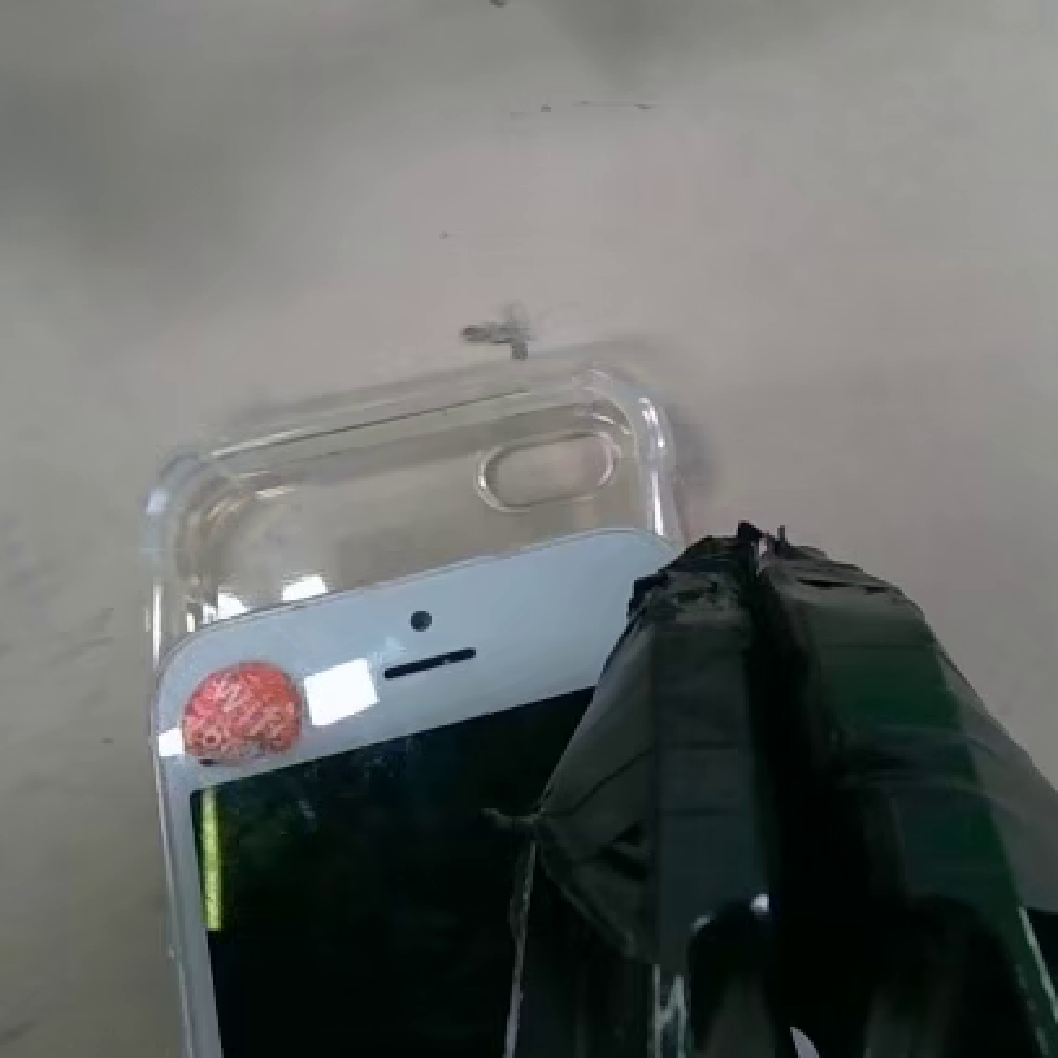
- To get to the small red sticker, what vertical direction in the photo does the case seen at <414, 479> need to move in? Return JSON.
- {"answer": "down"}
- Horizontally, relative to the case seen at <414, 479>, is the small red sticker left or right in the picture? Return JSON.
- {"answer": "left"}
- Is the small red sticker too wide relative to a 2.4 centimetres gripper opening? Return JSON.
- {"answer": false}
